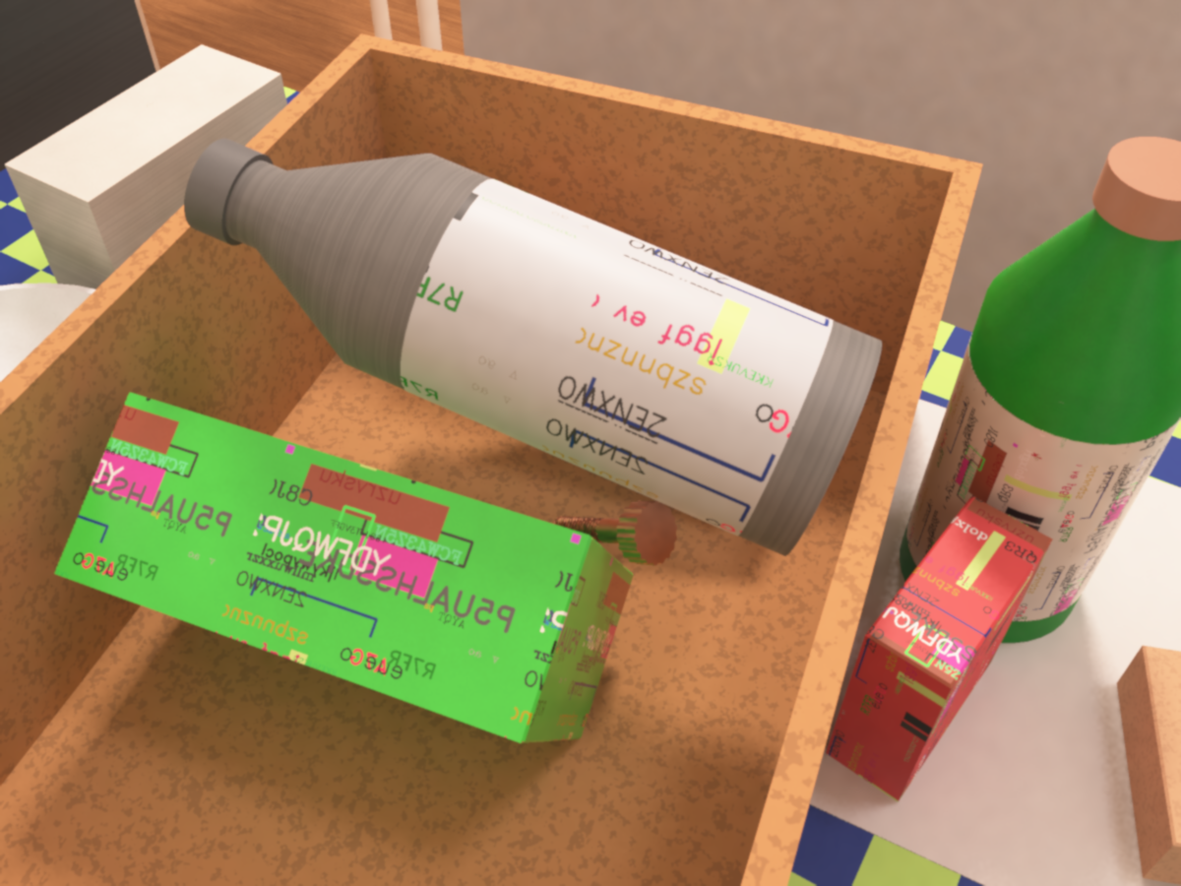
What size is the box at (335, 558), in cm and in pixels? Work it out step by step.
Physical size ≈ 17.4 cm
Opposite edges: (96, 472), (606, 657)
Size in the image = √((606 - 96)² + (657 - 472)²) = 543 px
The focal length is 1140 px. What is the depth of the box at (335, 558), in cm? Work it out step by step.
Depth = focal length · physical size / size in the image = 1140 · 17.4 / 543 = 36.5 cm
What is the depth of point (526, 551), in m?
0.326
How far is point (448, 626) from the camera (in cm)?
32.5
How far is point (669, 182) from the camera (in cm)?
46.9
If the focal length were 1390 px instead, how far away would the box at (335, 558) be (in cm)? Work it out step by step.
Depth = focal length · physical size / size in the image = 1390 · 17.4 / 543 = 44.5 cm
